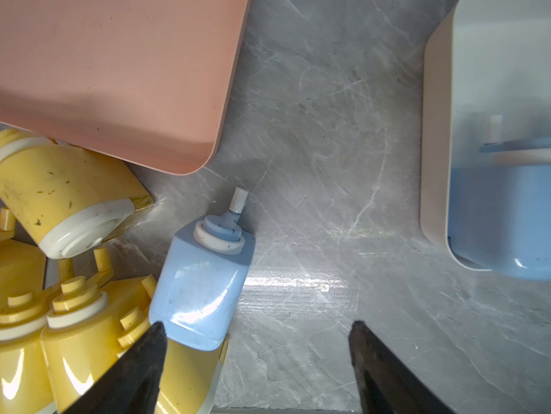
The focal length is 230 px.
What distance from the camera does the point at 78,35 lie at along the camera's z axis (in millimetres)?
193

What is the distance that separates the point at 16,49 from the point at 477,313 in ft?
1.595

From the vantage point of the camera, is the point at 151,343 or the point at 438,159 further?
the point at 438,159

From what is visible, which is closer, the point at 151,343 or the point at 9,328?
the point at 151,343

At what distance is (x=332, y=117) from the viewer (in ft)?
0.682

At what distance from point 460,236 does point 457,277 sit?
79 millimetres

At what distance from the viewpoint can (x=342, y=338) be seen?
234 mm

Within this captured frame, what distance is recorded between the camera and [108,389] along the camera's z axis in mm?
61

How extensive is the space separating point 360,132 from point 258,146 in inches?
3.56

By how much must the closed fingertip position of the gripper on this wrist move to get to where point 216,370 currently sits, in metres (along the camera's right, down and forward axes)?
(-0.041, 0.073, 0.089)

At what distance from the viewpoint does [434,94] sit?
0.610 feet

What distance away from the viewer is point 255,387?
9.45 inches

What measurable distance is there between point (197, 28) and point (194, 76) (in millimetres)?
38

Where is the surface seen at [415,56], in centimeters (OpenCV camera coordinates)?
(11.7, -11.9, 20.4)

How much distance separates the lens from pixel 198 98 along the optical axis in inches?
7.98

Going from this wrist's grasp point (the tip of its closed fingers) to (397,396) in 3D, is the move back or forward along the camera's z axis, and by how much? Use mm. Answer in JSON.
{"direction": "back", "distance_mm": 28}

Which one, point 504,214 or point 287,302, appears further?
point 287,302

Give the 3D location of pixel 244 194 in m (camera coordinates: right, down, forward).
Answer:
(-0.028, -0.010, 0.197)

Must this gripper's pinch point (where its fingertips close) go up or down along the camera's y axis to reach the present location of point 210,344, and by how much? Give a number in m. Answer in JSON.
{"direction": "down", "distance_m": 0.033}

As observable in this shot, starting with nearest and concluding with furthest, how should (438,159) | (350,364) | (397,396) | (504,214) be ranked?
1. (397,396)
2. (504,214)
3. (438,159)
4. (350,364)

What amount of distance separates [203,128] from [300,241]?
133 mm

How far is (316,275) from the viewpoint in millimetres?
226

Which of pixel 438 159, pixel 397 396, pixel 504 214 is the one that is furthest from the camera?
pixel 438 159

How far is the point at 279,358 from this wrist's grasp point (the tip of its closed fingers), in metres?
0.169

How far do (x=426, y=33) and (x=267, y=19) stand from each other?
0.442 ft

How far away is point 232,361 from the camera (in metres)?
0.236

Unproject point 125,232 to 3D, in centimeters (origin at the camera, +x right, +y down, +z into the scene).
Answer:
(-14.8, 2.4, 21.8)
